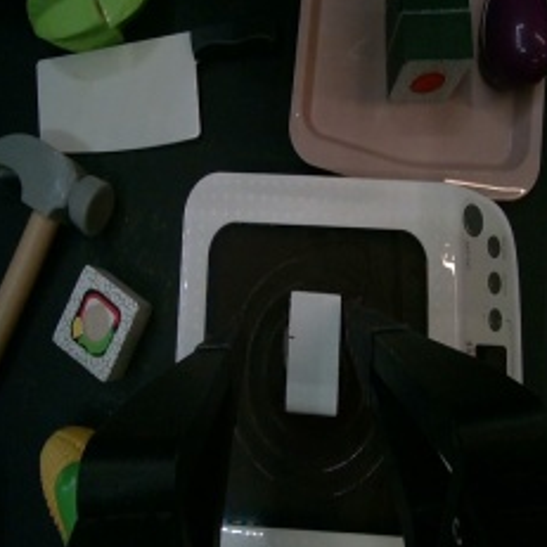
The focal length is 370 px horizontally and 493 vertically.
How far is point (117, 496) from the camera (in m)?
0.07
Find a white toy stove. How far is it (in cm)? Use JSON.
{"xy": [458, 223], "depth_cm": 18.5}
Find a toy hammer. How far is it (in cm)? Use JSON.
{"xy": [46, 188], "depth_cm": 20.5}
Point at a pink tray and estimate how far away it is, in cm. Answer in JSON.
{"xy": [342, 107], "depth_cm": 22.6}
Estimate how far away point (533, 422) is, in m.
0.07
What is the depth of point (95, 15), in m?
0.21
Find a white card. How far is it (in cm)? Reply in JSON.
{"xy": [124, 93], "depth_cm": 23.1}
